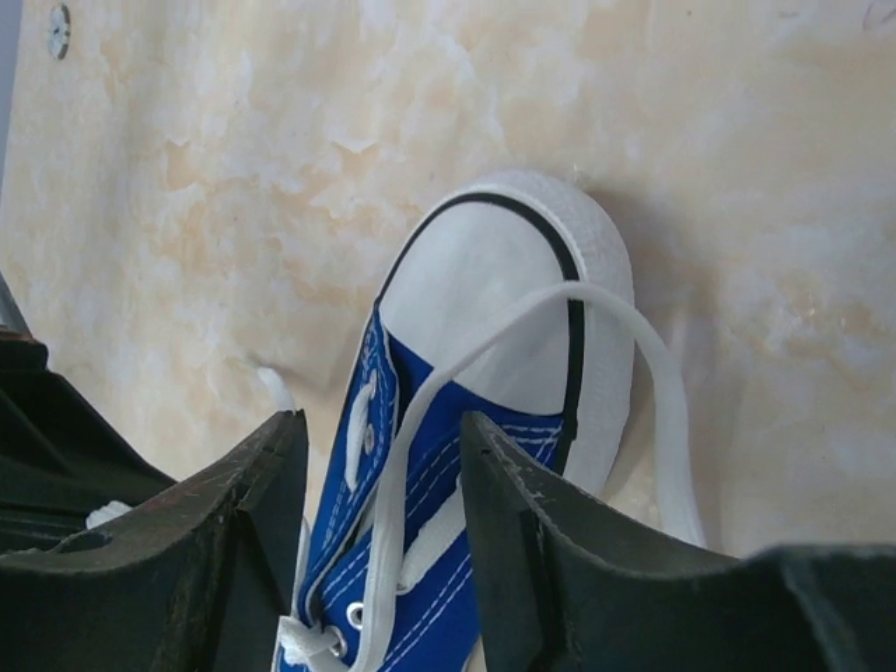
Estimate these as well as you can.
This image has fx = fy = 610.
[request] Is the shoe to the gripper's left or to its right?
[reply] right
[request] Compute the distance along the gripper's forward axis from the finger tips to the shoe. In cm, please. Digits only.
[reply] 1.8
